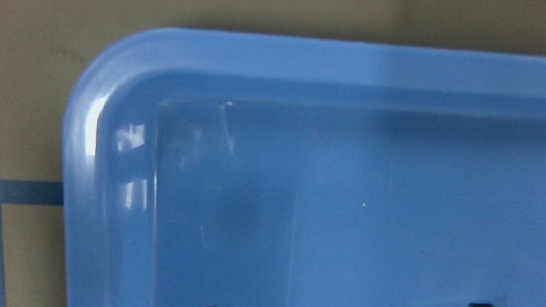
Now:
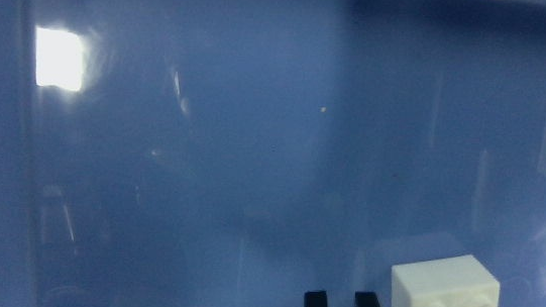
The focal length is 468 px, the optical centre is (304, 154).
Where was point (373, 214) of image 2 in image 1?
[407, 283]
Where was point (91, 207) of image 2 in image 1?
[197, 280]
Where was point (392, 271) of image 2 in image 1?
out of view
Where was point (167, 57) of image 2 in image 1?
[252, 173]
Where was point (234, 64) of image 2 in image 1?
[299, 175]
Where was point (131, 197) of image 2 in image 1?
[226, 273]
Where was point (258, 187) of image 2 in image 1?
[318, 263]
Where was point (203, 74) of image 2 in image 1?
[277, 183]
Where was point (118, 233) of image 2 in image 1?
[215, 300]
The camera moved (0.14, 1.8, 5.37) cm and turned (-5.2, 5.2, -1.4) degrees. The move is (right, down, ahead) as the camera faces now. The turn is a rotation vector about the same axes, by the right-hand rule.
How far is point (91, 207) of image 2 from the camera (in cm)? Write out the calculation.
Same point in image 1: (197, 280)
Lens distortion: small
Corrected for the turn = (197, 280) rotated by (5.2, -5.2, 1.4) degrees = (151, 235)
Disparity in x = 151 − 91 = 60 px
Pixels from centre = 151 − 304 = -153 px
Depth = (focal length × move right − pixels from centre × move ahead) ÷ disparity = (468 × 0.14 − (-153) × 5.37) ÷ 60 = (65.52 − (-821.61)) ÷ 60 = 887.13 ÷ 60 = 14.8 cm
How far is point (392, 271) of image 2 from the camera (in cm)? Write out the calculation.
Same point in image 1: out of view, so can't triangulate
Depth by eye ≈ 17.0 cm
